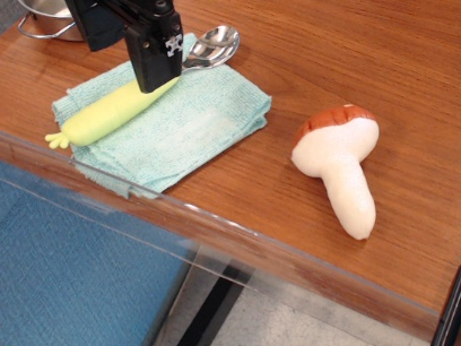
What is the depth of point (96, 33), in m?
0.423
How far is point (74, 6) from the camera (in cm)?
40.2
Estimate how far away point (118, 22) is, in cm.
43.1
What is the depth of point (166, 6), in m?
0.352
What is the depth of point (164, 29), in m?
0.359
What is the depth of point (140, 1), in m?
0.355
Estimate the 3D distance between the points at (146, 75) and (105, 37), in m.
0.067
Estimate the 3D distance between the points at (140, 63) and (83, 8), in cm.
6.3
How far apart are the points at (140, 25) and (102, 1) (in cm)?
4.5
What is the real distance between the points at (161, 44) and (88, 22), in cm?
7.7
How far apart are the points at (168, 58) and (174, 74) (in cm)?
1.4
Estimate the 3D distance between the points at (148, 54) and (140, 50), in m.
0.006
